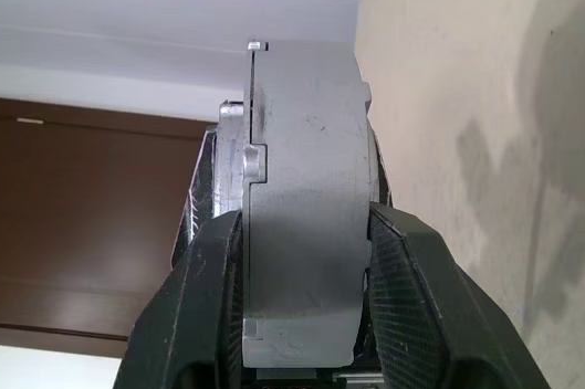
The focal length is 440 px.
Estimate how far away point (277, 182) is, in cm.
8.9
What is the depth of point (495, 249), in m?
0.22
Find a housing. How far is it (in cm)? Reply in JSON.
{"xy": [305, 207], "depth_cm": 9.0}
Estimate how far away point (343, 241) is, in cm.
9.1
